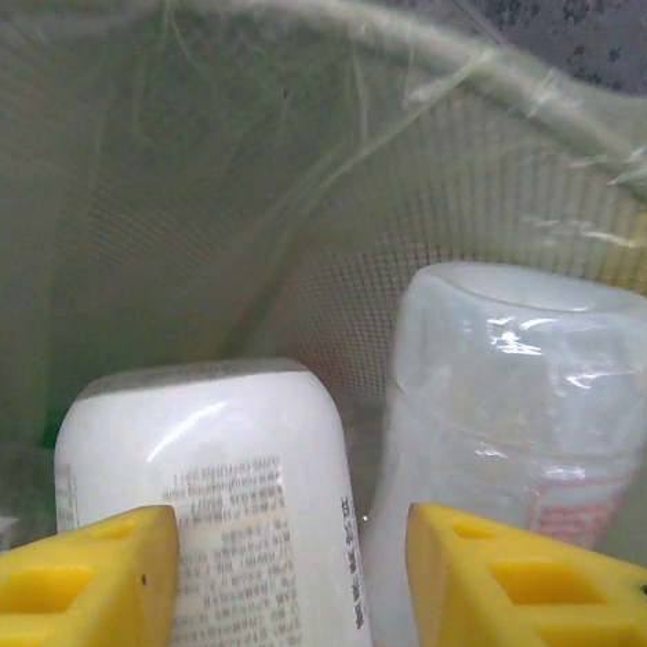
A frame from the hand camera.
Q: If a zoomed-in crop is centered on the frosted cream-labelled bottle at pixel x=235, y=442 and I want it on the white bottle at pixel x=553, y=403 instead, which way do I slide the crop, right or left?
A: right
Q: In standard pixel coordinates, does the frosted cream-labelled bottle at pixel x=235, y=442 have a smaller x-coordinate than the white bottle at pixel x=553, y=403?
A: yes
